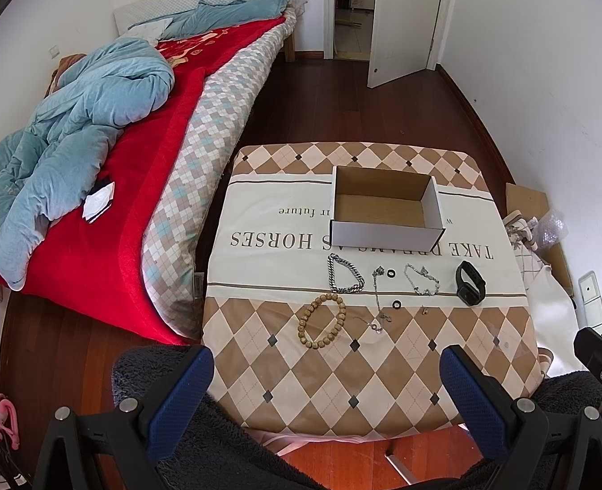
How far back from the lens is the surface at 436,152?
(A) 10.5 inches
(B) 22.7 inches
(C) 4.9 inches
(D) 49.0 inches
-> (B)
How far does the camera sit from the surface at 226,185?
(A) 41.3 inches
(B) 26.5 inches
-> (B)
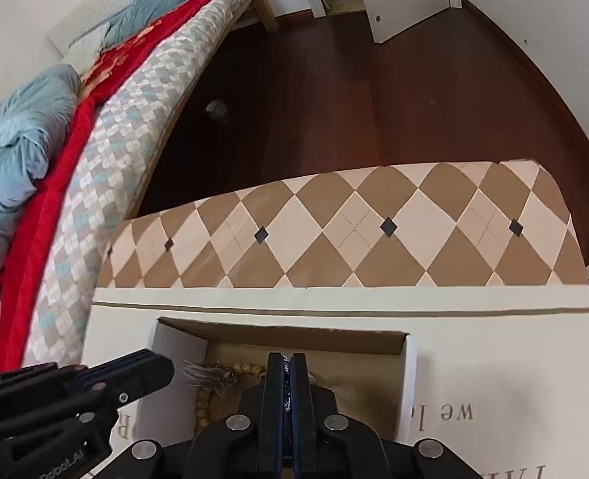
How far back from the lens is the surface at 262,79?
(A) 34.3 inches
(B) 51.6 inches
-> (B)
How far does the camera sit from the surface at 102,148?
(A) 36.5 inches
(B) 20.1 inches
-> (B)
